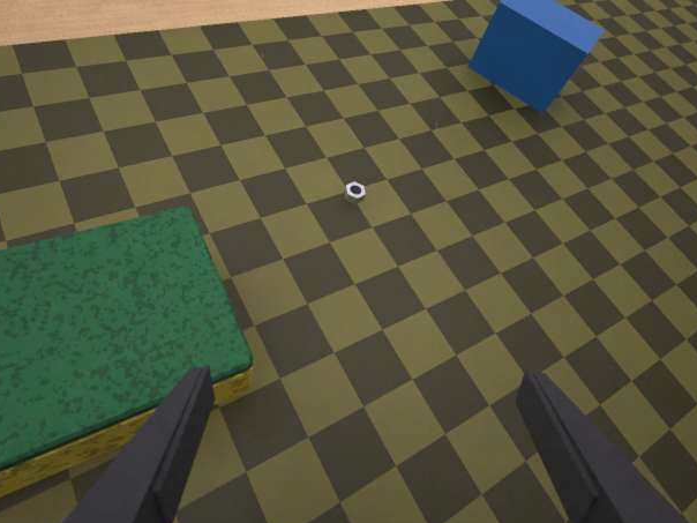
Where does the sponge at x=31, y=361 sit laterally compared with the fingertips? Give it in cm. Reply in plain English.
The left/right gap between the gripper fingers and the sponge at x=31, y=361 measures 10 cm to the left.

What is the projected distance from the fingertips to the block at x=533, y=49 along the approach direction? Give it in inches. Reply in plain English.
For the fingertips to be even with the block at x=533, y=49, the arm must advance 9 in.

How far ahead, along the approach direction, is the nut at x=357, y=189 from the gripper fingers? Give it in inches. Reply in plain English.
The approach-axis offset between the TCP and the nut at x=357, y=189 is 5 in.

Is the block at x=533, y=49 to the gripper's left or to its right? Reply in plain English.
With the gripper as reference, the block at x=533, y=49 sits to the right.

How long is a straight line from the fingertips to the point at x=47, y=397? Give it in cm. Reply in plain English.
The gap between the jaw tips and the point at x=47, y=397 is about 9 cm.

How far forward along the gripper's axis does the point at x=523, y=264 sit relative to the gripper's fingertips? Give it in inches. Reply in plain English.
The remaining forward travel before the fingers are even with the point at x=523, y=264 is 5 in.

